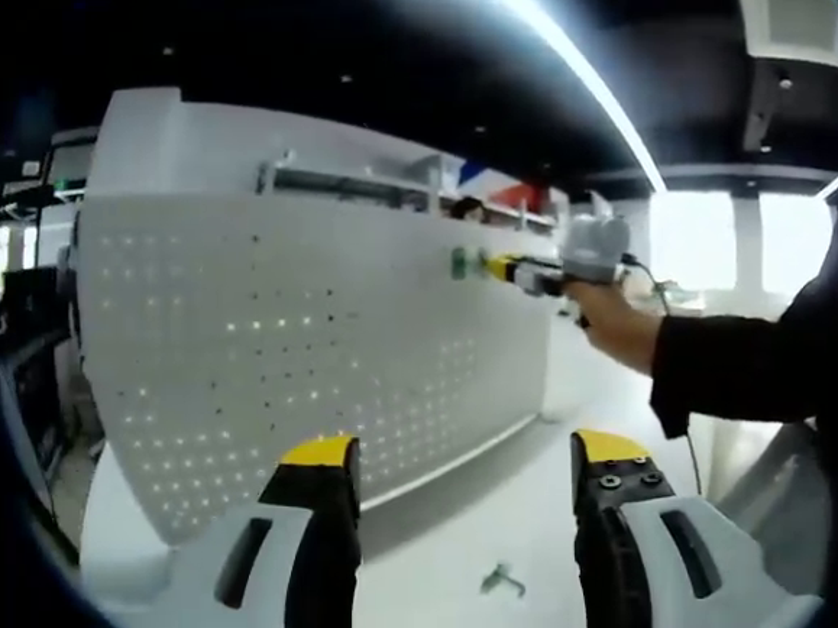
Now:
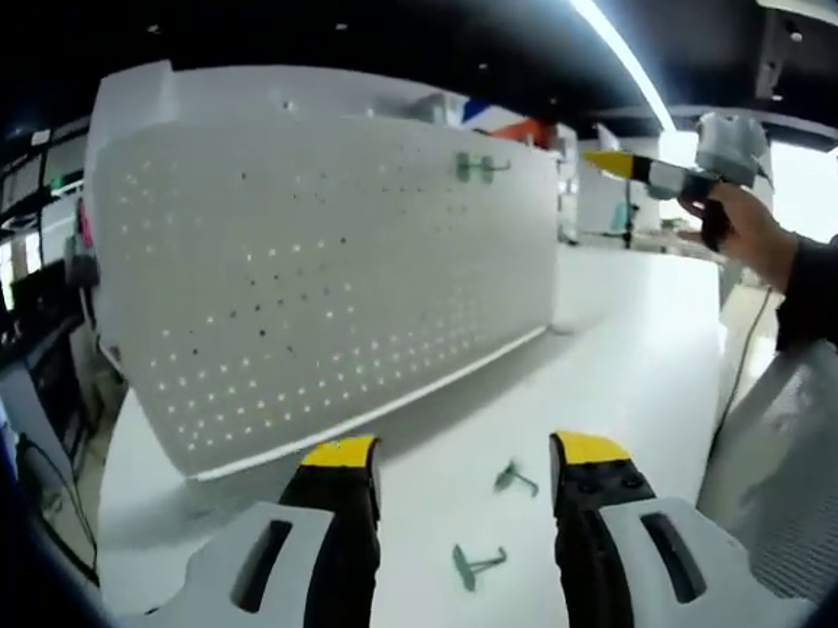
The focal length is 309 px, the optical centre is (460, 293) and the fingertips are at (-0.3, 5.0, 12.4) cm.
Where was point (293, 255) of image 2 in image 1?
[279, 329]
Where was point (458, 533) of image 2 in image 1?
[446, 627]
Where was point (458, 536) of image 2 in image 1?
out of view
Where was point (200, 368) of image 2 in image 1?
[179, 433]
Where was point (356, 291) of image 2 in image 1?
[343, 371]
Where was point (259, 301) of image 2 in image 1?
[242, 376]
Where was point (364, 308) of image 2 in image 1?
[350, 390]
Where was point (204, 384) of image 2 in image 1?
[182, 449]
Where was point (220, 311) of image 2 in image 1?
[202, 381]
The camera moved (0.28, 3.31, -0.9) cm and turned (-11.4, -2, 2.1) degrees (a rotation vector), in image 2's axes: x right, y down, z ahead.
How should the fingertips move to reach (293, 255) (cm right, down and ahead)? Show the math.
In image 1: (279, 329)
Lens distortion: too large to triangulate
Depth by eye ≈ 27.0 cm
Right of the camera ≈ -16.5 cm
Down from the camera ≈ -3.8 cm
Offset = (right, down, depth) - fingertips = (-16.5, -3.8, 27.0) - (-0.3, 5.0, 12.4) = (-16.2, -8.8, 14.6) cm
Between the fingers? no
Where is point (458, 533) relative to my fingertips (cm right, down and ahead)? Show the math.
In image 1: (446, 627)
Lens distortion: too large to triangulate
Depth by eye ≈ 20.6 cm
Right of the camera ≈ -0.2 cm
Down from the camera ≈ 20.6 cm
Offset = (right, down, depth) - fingertips = (-0.2, 20.6, 20.6) - (-0.3, 5.0, 12.4) = (0.1, 15.6, 8.2) cm
Between the fingers? no
